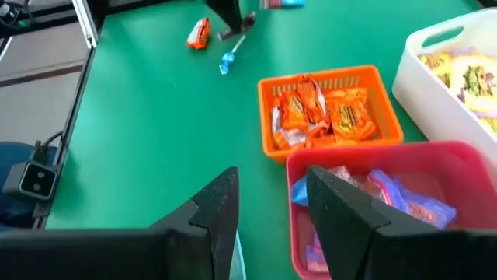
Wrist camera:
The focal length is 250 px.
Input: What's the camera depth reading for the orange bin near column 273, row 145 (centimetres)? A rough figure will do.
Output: 31
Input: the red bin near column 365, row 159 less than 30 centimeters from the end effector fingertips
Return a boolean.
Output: true
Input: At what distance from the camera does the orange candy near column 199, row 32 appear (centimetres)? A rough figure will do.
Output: 47
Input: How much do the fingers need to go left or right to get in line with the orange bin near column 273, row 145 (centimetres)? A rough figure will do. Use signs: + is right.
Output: 2
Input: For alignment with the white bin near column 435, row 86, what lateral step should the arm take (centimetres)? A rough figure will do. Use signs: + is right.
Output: 20
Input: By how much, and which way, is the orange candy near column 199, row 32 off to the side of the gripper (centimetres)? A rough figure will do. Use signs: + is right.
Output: -10
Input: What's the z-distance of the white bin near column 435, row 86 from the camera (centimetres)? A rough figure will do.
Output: 28
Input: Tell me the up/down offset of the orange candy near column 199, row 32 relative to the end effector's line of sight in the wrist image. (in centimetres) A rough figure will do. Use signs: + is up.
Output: 8
